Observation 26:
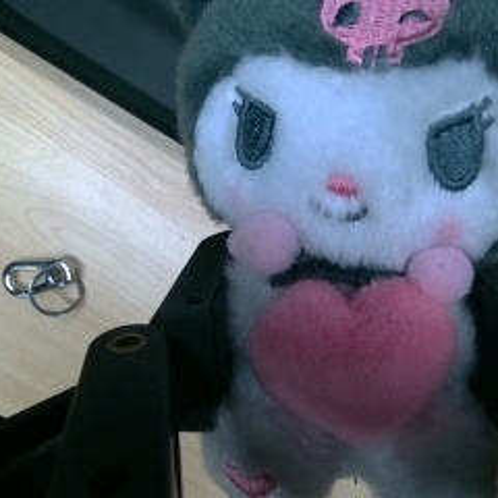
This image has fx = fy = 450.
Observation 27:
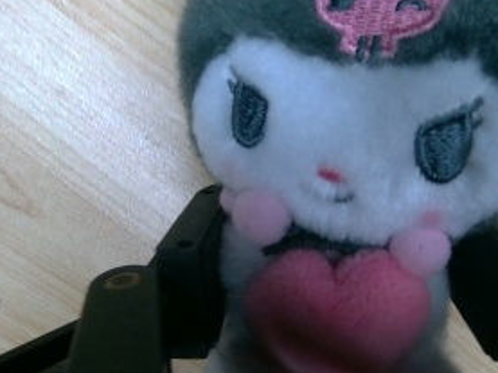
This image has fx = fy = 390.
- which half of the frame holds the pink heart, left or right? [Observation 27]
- right
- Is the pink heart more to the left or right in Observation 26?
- right
